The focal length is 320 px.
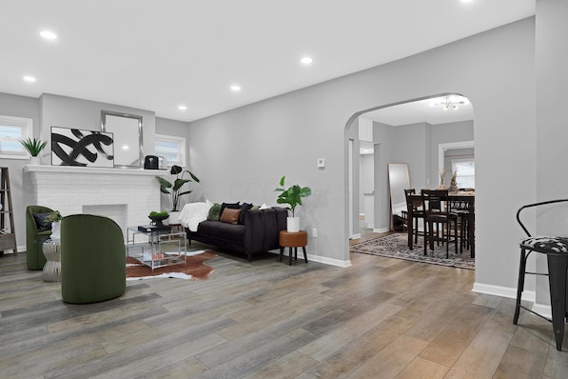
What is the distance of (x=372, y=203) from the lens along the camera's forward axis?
8.04 m

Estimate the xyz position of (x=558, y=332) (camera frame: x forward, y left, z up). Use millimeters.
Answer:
(2005, -1729, -903)

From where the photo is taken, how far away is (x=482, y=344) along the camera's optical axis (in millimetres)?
2107

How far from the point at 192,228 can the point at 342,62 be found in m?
3.65

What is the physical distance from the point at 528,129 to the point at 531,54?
662 mm

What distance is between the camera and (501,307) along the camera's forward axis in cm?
276

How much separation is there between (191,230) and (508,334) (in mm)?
4744

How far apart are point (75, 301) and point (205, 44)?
2.84 metres

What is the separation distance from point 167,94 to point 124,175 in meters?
1.80

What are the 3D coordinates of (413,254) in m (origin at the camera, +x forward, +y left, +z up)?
(4.94, -2.00, -1.01)

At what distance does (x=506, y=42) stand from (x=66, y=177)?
633 centimetres

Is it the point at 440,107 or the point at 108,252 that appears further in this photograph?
the point at 440,107

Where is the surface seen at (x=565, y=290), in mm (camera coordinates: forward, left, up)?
(2049, -1816, -653)

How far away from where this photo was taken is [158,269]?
4.22m

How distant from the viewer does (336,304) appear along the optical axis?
9.51 feet

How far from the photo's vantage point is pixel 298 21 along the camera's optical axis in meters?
3.02

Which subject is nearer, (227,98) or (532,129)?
(532,129)

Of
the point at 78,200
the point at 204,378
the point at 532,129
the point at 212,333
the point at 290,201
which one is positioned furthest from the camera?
the point at 78,200

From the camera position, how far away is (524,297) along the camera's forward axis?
2915 millimetres

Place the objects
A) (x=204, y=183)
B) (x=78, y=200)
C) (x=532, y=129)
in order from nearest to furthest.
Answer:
(x=532, y=129) < (x=78, y=200) < (x=204, y=183)

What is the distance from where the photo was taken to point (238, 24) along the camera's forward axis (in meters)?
3.08

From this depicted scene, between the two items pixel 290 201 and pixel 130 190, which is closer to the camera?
pixel 290 201

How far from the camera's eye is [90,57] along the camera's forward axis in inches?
152
